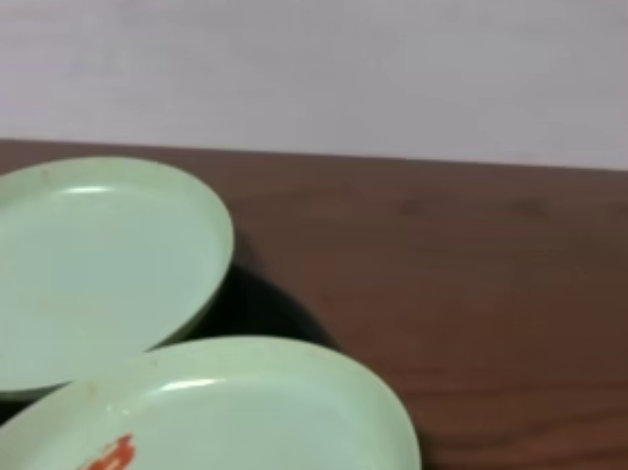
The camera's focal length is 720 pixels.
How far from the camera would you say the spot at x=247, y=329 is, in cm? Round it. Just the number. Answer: 39
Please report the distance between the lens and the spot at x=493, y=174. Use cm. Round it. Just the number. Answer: 58
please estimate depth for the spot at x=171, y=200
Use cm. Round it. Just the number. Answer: 45
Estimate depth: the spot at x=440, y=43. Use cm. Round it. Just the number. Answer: 56
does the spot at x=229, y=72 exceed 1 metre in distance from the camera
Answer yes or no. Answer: no
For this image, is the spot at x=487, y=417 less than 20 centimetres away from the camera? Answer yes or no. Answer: no
